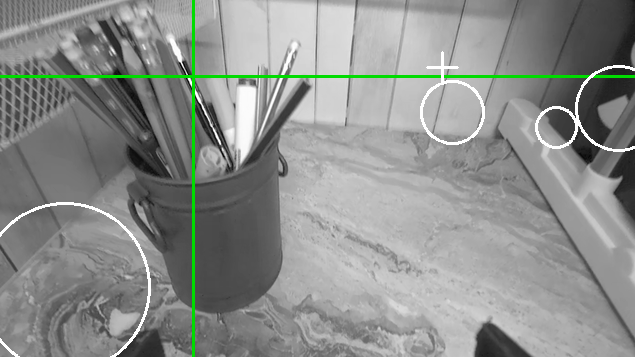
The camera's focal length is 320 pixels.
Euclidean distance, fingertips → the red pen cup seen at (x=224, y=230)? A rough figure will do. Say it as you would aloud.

eleven centimetres

